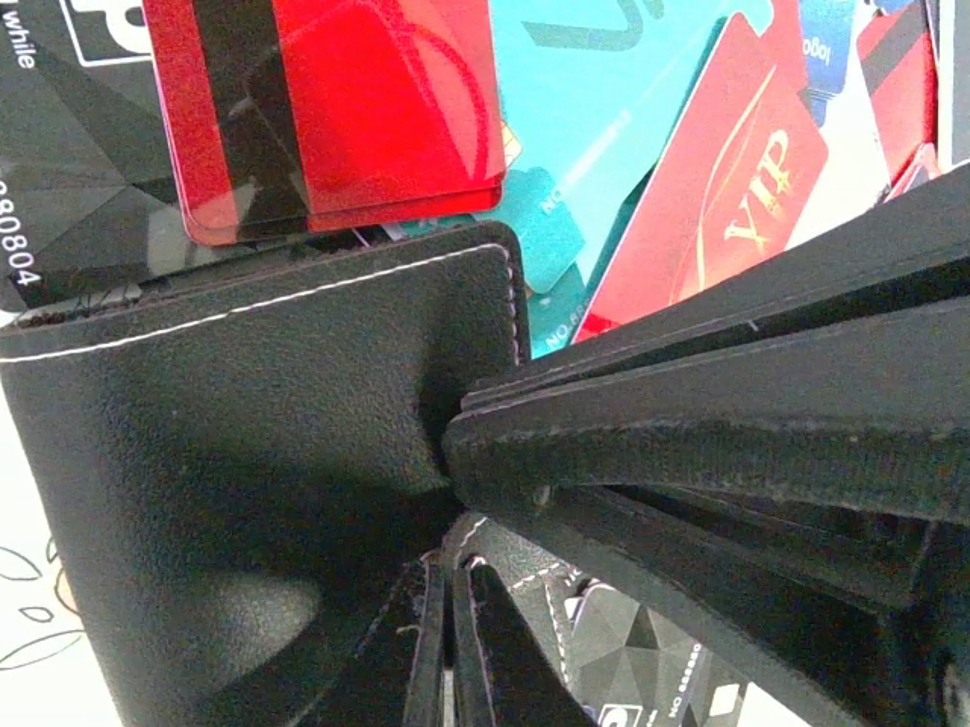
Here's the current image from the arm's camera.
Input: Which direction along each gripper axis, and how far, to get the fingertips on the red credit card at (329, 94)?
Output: left 1.8 cm; up 6.6 cm; forward 3.4 cm
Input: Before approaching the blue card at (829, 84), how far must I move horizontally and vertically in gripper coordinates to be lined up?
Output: right 9.7 cm; up 6.6 cm
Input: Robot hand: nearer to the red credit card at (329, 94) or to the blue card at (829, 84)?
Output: red credit card
